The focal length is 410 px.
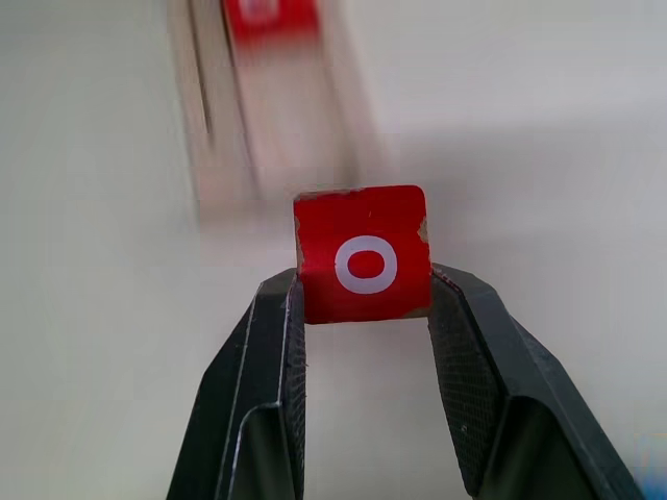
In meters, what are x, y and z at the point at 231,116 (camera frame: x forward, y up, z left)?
(0.136, 0.044, 0.032)

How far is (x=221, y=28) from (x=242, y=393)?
5.05 inches

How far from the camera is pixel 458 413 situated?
0.249ft

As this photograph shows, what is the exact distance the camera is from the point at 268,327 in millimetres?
71

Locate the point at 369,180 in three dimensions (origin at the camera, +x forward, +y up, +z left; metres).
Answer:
(0.135, 0.023, -0.014)

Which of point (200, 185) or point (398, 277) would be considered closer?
point (398, 277)

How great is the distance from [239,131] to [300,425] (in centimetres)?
9.8

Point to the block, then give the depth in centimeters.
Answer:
[362, 255], 9.3 centimeters

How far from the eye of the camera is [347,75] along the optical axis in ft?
0.473

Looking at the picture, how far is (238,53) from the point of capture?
0.140 metres

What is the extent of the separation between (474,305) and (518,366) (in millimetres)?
14

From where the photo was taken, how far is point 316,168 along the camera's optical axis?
0.135m

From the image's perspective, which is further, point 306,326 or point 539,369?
point 306,326

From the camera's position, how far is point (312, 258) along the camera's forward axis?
9.5cm

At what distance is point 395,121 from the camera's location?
0.473 feet

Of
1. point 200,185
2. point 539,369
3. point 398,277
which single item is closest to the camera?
point 539,369

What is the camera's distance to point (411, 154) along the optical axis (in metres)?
0.141

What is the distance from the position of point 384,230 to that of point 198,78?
0.089 metres
